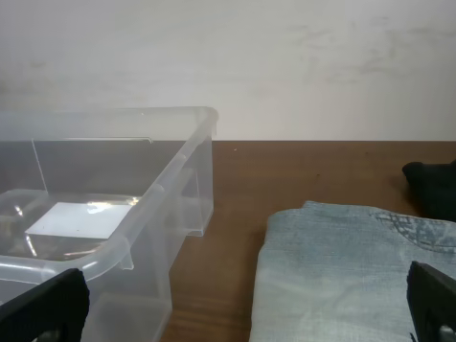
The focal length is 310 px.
- Forward gap along the approach axis between gripper tips and the grey jeans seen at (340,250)? I need it in mm.
- approximately 148 mm
- Would you say the grey jeans is left or right of the gripper?
- right
